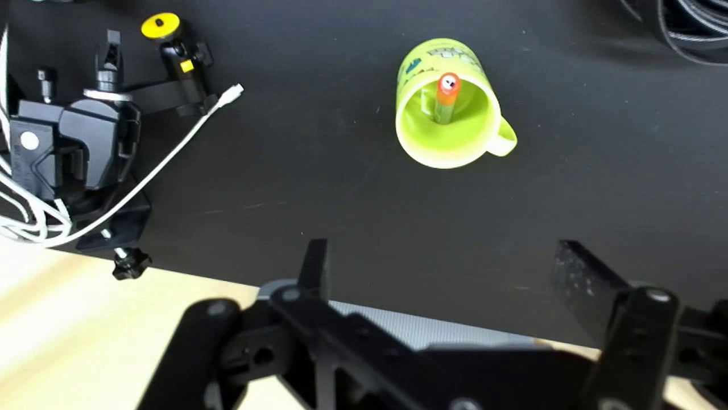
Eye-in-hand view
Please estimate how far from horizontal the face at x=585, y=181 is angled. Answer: roughly 0 degrees
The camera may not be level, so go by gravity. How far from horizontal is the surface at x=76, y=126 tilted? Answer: roughly 26 degrees
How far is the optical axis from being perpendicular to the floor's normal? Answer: roughly 52 degrees
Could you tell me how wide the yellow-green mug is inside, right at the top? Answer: roughly 8 cm
